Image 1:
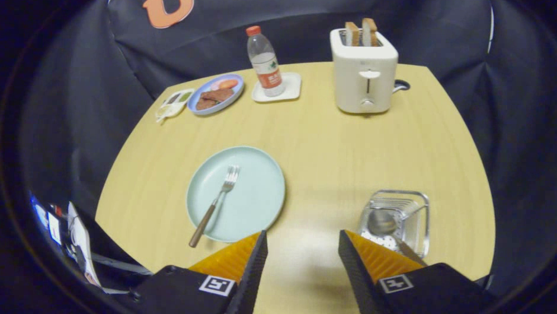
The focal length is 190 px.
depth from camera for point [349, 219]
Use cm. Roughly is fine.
Around 28 centimetres.
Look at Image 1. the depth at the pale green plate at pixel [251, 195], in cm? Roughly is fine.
Around 35 centimetres.
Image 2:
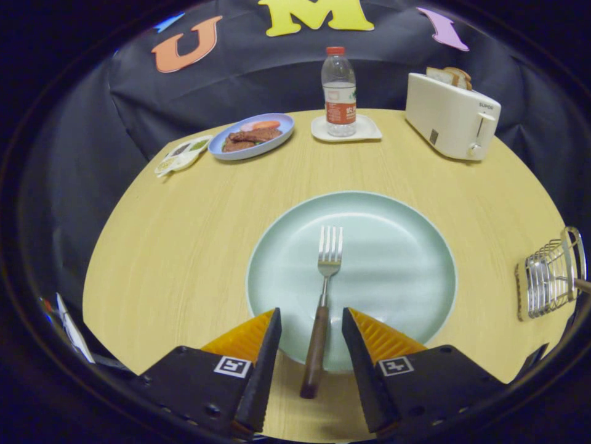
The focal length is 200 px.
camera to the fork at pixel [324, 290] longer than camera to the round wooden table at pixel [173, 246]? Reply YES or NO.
NO.
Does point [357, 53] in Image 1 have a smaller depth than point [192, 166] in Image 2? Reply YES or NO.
YES.
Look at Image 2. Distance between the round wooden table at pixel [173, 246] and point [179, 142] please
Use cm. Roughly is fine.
Around 54 centimetres.
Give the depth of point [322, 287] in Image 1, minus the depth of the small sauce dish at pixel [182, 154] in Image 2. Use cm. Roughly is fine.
-23 centimetres.
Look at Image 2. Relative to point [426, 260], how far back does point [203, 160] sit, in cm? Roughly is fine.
Around 25 centimetres.
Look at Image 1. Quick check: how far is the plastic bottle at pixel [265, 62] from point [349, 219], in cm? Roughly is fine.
Around 43 centimetres.
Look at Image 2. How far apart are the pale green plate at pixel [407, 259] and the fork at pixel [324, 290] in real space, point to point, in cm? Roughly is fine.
Around 10 centimetres.
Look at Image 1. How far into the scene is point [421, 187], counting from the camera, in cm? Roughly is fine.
Around 26 centimetres.
